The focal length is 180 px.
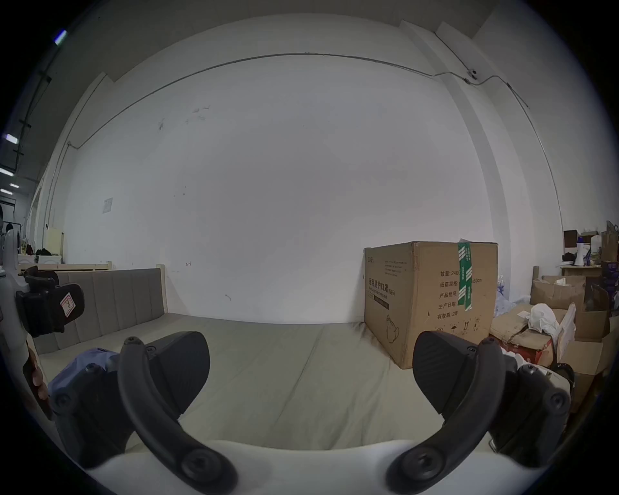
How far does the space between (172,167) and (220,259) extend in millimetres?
971

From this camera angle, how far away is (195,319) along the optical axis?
1060 mm

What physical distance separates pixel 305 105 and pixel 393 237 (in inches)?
50.32

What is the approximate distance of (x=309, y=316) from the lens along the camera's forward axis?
45.50 inches

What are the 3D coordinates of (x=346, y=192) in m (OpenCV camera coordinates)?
(0.256, -0.379, 1.203)

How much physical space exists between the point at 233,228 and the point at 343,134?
108.3 centimetres

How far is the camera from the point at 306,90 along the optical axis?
124.9 centimetres

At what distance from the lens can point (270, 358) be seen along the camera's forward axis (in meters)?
0.68

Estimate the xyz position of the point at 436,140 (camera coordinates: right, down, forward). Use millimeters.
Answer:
(1169, -986, 1228)

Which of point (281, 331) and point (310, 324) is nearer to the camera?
point (281, 331)

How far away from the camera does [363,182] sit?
120.8 centimetres

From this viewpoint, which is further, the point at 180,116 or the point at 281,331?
the point at 180,116

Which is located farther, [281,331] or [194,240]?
[194,240]

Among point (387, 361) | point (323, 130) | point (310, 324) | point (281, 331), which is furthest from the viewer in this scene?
point (323, 130)

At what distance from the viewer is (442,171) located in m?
1.22

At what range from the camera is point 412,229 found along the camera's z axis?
1.19m

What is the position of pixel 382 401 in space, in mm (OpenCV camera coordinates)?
(220, 459, 390)

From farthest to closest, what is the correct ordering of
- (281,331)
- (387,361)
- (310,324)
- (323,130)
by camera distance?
(323,130), (310,324), (281,331), (387,361)

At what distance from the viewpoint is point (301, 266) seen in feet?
3.86

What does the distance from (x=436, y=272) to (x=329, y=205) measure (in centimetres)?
80.8

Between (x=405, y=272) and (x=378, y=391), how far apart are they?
43.6cm

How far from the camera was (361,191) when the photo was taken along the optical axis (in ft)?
3.95

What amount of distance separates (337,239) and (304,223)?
0.787 ft
